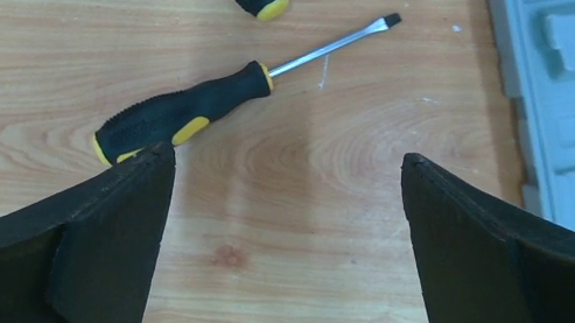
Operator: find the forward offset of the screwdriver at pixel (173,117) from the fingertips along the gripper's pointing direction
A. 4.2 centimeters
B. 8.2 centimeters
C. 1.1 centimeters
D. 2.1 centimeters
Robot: A
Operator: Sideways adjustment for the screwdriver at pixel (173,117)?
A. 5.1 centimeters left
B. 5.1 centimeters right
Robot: A
